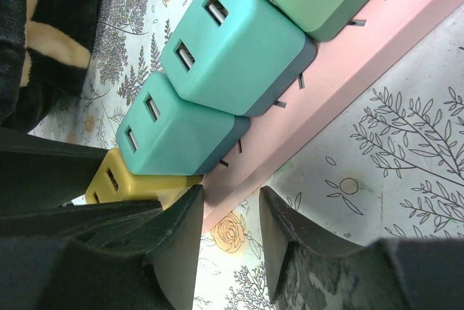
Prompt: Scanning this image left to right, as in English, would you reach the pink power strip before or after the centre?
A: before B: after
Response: B: after

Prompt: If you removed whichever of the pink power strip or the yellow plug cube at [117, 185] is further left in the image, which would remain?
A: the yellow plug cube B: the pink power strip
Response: B: the pink power strip

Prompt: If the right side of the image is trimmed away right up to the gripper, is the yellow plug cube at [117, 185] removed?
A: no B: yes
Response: A: no

